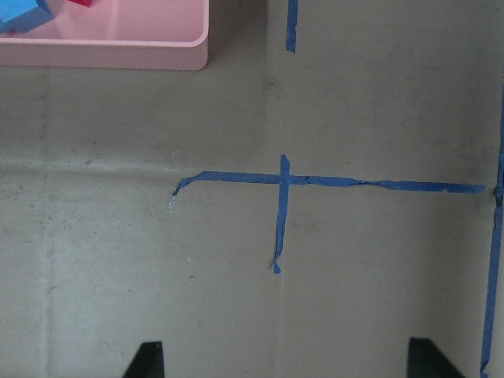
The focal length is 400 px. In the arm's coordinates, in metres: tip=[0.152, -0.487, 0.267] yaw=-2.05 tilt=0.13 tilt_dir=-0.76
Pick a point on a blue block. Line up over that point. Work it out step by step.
Blue block: pixel (21, 15)
Spot straight below the gripper: (257, 261)
Gap right in the picture ~ -0.219 m
Gap up in the picture ~ 0.246 m
Picture right, in the arm's axes = (cos(yaw), sin(yaw)) = (cos(-2.05), sin(-2.05)) = (-0.461, -0.887)
Picture up, in the arm's axes = (-sin(yaw), cos(yaw)) = (0.887, -0.461)
Move = gap right * picture right + gap up * picture up = -0.219 * (-0.461, -0.887) + 0.246 * (0.887, -0.461) = (0.319, 0.081) m
Goal = tip + move = (0.152, -0.487) + (0.319, 0.081) = (0.471, -0.406) m
Distance to move = sqrt(0.319**2 + 0.081**2) = 0.329 m
Lined up already (within 0.02 m)? 0.329 >= 0.02, so no
